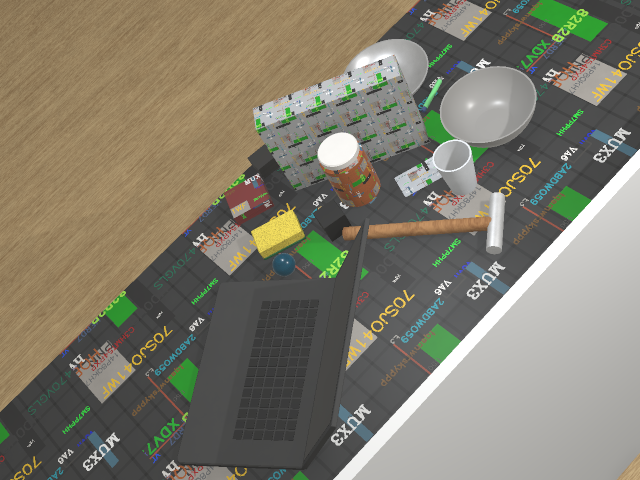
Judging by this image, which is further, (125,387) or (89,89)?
(89,89)

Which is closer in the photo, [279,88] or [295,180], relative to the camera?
[295,180]

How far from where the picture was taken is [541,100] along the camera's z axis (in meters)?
1.83

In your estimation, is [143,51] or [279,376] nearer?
[279,376]

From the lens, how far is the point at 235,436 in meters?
1.66

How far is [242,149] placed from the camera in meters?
2.94

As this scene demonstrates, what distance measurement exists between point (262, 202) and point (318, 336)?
0.33 m

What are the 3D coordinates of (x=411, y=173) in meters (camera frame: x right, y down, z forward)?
(0.171, -0.124, 1.846)

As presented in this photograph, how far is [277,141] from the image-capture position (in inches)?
71.16

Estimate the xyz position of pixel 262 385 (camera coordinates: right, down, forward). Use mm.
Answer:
(-99, 249, 1698)

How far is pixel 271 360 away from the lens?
171.9cm

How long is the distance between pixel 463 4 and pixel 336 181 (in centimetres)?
52.7

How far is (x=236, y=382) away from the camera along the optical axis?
172.1 cm

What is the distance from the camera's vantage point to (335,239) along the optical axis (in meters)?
1.83

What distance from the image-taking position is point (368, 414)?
161.1 centimetres

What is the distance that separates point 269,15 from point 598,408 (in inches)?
74.71

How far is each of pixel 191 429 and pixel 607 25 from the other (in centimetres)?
107.0
